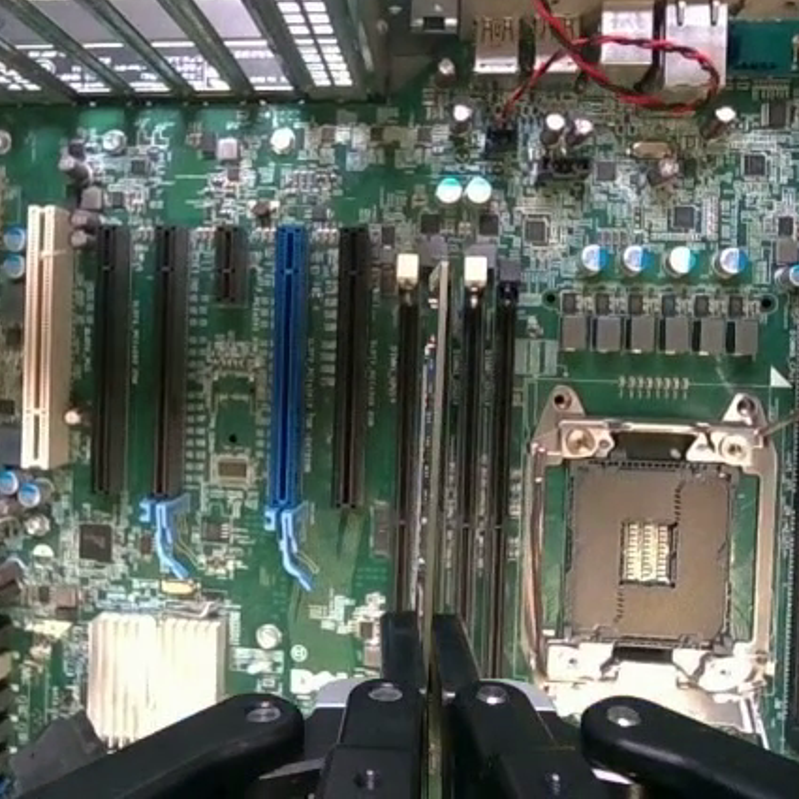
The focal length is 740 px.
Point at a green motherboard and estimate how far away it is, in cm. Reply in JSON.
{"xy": [215, 407], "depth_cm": 25.0}
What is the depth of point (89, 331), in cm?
25.3
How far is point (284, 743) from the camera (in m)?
0.098
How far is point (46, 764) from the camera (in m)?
0.203
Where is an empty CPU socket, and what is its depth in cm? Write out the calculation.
Pixel: (649, 546)
Opposite edges: (645, 643), (652, 465)
Size in the image = √((652 - 645)² + (643 - 465)²) = 178 px
True size ≈ 5.7 cm
Depth = focal length · true size / size in the image = 740 · 5.7 / 178 = 23.7 cm
